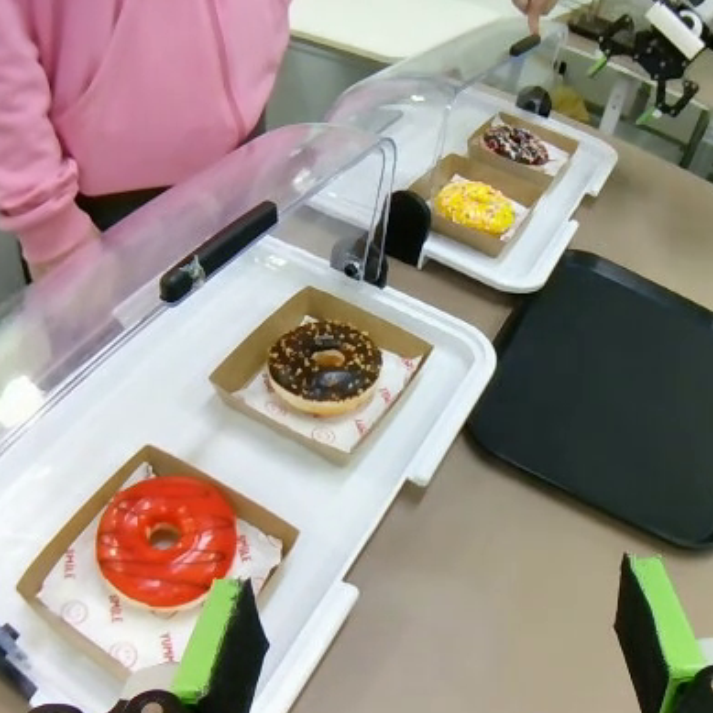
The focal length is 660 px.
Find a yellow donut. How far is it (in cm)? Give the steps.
Location: (471, 204)
Endpoints: (438, 193), (514, 217)
Apparent span = √((514 - 438)² + (217 - 193)²) = 80 px
Actual span ≈ 9.1 cm
Depth = focal length · actual span / apparent span = 660 · 9.1 / 80 = 75.1 cm
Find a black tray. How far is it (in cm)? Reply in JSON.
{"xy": [614, 400], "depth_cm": 61.4}
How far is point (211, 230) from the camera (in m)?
0.357
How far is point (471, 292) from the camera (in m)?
0.681
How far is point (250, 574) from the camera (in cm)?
41.6
